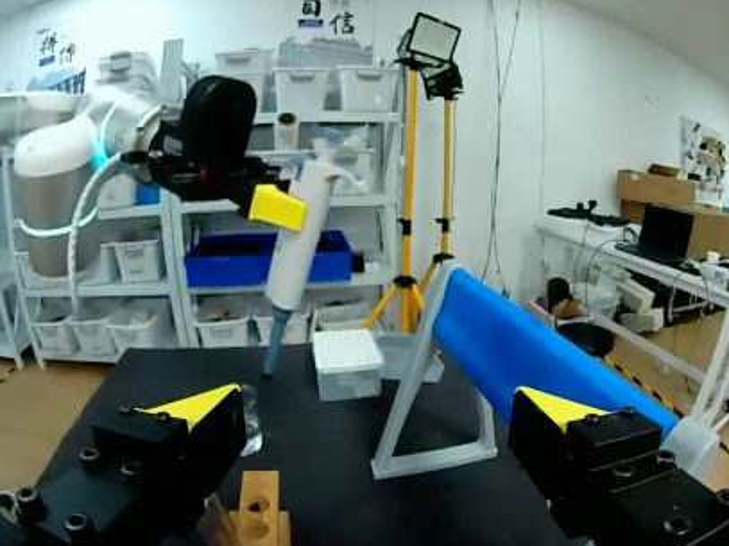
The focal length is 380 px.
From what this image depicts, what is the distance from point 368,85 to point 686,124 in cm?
364.4

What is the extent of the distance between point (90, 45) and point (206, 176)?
8.873 feet

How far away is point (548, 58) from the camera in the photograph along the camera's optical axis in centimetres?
231.8

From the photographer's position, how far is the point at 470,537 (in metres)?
0.32

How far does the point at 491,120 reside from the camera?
7.755 ft

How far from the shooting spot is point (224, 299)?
7.202 ft

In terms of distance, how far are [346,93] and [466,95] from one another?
1.03 metres

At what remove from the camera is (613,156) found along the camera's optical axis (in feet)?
8.67

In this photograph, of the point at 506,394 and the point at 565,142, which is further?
the point at 565,142

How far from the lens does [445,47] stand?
1.55 m

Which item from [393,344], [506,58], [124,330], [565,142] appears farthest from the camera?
[565,142]

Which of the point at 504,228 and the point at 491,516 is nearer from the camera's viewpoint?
the point at 491,516

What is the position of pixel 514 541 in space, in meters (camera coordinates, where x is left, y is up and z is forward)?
(-0.155, -0.289, 0.304)

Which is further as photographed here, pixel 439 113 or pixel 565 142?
pixel 565 142

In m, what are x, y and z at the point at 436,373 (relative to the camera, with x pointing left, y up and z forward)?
(-0.118, -0.168, 0.609)

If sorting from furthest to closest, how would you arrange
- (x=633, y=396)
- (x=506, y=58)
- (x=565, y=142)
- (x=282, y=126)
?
(x=565, y=142), (x=506, y=58), (x=282, y=126), (x=633, y=396)

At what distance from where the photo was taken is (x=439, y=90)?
188.4 cm

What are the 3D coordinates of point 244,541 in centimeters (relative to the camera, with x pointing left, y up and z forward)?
(10.1, -22.1, 24.1)

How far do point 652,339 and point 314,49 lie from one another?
3089mm

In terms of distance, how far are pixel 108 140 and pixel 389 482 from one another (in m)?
0.51

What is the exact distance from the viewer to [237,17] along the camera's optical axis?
1901 mm

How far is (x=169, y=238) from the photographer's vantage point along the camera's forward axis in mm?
1722

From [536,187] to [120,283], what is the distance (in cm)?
285.8
